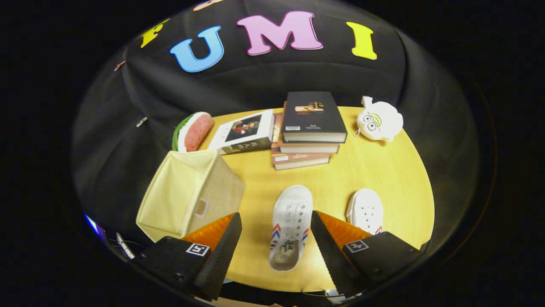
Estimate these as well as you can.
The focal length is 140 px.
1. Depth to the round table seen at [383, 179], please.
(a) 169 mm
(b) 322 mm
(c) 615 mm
b
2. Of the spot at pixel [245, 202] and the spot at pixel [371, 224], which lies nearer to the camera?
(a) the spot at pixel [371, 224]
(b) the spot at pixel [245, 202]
a
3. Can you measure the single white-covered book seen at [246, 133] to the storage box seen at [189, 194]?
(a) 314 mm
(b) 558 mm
a
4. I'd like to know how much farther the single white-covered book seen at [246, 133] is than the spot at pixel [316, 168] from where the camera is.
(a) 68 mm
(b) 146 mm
a
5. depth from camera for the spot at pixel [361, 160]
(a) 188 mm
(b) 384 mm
b
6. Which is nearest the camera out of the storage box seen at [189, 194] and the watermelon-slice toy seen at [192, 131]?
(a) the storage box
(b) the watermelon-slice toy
a
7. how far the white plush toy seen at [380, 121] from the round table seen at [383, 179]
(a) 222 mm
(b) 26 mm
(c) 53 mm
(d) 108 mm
a
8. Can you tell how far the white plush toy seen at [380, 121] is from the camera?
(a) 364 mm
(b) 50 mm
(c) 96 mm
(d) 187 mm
a
